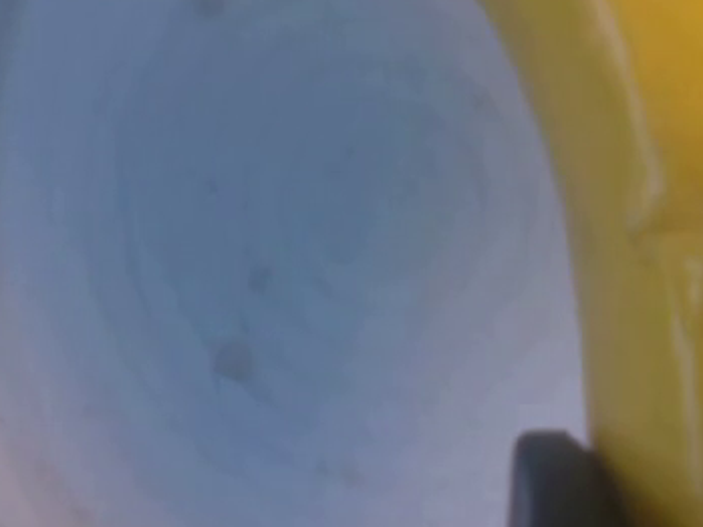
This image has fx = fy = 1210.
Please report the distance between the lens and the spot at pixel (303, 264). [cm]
20.0
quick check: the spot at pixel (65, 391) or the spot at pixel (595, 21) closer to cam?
spot at pixel (595, 21)
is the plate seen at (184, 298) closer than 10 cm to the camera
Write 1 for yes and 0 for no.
0
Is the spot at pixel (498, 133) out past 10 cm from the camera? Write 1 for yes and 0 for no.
1
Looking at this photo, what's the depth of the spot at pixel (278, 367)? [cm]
20.3
